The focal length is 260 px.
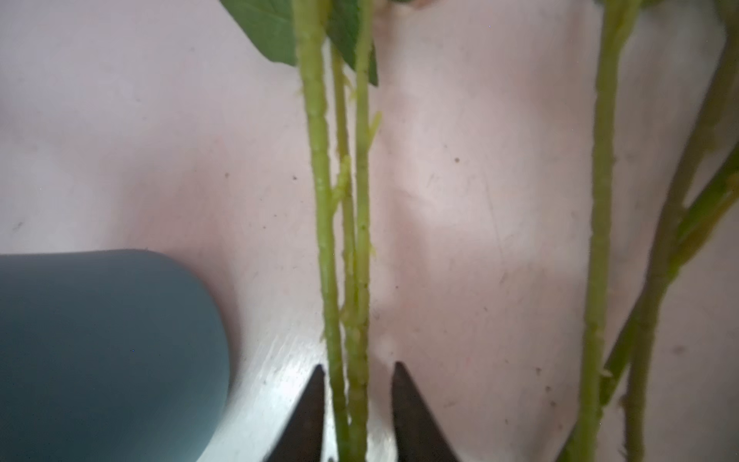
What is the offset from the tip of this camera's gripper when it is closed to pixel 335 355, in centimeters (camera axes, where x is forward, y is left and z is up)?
(0.0, 0.9, 0.8)

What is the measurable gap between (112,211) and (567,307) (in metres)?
0.220

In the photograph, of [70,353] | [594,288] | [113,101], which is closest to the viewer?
[70,353]

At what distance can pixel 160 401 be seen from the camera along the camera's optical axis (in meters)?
0.087

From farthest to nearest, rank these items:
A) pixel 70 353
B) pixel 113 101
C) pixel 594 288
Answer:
pixel 113 101
pixel 594 288
pixel 70 353

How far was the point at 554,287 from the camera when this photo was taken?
95mm

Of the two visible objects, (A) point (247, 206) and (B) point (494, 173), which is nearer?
(B) point (494, 173)

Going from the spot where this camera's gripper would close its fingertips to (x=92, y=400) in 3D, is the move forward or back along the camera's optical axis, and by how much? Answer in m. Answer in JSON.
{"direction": "back", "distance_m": 0.025}

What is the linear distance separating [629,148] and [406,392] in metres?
0.111

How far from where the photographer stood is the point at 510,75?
10.1 cm

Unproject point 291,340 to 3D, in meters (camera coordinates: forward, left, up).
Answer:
(0.117, 0.030, -0.047)

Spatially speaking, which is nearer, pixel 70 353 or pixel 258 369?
pixel 70 353

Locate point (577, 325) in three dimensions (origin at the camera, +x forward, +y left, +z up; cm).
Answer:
(9.3, -8.0, -3.2)

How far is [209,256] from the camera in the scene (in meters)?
0.128

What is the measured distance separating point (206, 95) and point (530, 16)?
150mm

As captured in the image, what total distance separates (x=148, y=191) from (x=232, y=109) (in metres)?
0.062

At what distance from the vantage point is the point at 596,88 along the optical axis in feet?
0.311

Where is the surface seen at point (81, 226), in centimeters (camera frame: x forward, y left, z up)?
(14.6, 15.7, 0.2)

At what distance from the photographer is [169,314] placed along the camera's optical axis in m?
0.100

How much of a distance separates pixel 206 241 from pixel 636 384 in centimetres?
18.0

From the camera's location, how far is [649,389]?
88 millimetres

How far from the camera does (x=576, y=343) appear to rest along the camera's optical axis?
9.3 cm

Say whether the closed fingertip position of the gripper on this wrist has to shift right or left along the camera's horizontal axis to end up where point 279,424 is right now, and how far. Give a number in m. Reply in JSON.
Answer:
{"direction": "left", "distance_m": 0.036}

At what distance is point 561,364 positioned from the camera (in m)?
0.094

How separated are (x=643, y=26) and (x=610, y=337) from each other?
0.104 m

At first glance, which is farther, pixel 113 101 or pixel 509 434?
pixel 113 101

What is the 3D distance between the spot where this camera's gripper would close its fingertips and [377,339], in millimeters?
18
